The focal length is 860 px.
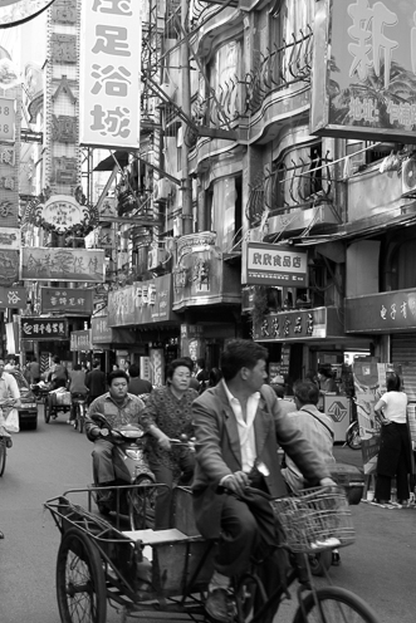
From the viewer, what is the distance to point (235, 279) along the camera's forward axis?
2204cm

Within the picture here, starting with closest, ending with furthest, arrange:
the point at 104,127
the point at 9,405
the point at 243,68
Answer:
the point at 9,405 → the point at 104,127 → the point at 243,68

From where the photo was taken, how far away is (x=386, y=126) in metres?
9.74

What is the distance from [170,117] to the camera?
2795 cm

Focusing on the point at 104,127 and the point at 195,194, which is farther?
the point at 195,194

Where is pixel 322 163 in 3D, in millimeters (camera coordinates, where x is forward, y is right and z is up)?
(19005, 2519, 3251)

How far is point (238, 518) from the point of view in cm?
438

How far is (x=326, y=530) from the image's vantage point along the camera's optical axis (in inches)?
162

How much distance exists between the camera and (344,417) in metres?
17.9

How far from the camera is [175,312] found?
24.9m

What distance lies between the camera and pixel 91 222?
32.9m

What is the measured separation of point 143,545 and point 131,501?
174cm

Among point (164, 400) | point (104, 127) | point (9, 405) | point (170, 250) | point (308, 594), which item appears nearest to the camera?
point (308, 594)

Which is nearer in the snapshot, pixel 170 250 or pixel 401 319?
pixel 401 319

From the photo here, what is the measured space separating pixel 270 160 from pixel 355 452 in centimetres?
805

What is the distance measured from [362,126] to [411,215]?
18.2ft

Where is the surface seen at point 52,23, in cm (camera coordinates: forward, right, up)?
(4617, -826, 1530)

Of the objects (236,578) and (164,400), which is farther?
(164,400)

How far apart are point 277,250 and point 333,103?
8.83m

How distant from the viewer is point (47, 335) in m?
42.0

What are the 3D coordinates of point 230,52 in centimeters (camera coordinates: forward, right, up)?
(2352, 62, 704)

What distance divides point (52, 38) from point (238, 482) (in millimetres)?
46338

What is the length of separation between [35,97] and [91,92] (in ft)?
166
